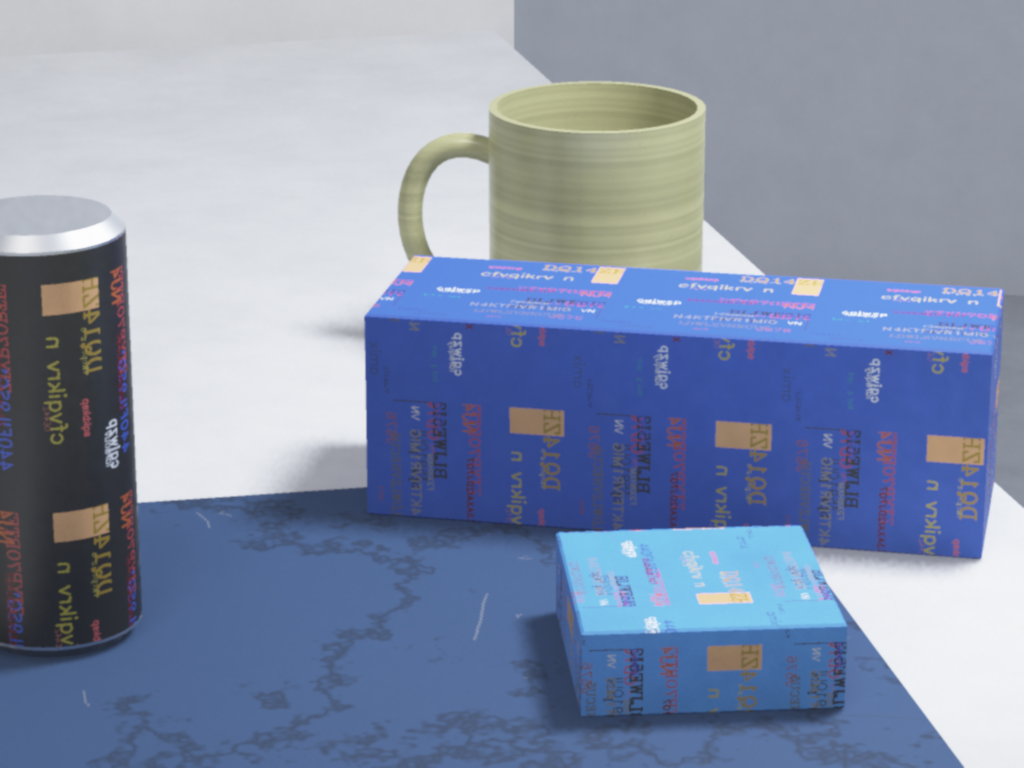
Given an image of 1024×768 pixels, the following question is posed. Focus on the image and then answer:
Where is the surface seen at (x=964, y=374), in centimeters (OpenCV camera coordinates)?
(14.6, -0.3, 100.9)

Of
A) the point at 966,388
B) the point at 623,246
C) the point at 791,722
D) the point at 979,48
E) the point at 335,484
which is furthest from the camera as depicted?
the point at 979,48

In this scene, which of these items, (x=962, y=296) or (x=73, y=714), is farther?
(x=962, y=296)

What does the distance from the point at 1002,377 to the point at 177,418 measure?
2445mm

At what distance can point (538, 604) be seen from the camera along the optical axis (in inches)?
39.10

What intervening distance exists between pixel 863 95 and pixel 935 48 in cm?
10.4

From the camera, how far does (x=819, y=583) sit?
0.938 metres

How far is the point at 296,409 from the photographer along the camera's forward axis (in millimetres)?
1172

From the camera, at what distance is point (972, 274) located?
3.810 meters

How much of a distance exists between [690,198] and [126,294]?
317 millimetres

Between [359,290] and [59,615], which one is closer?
[59,615]

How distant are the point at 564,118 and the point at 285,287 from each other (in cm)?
15.4

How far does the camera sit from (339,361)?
4.021 feet

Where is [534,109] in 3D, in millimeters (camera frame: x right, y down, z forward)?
(9, -109, 1235)

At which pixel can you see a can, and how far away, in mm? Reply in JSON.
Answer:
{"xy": [66, 429], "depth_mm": 928}

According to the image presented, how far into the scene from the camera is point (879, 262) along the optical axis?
382.6cm

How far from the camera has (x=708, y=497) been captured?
1.040 meters

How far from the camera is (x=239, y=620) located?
981 millimetres
